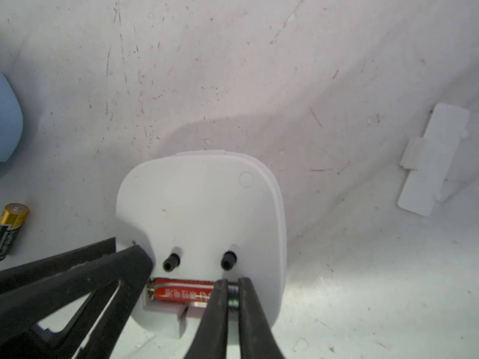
**What's the forward offset of the battery at (14, 213) from the fingertips along the tool axis?**
That'd be 67 mm.

**Compute the lateral displacement of the battery at (14, 213) from the center of the fingertips.**
My estimate is 175 mm to the left.

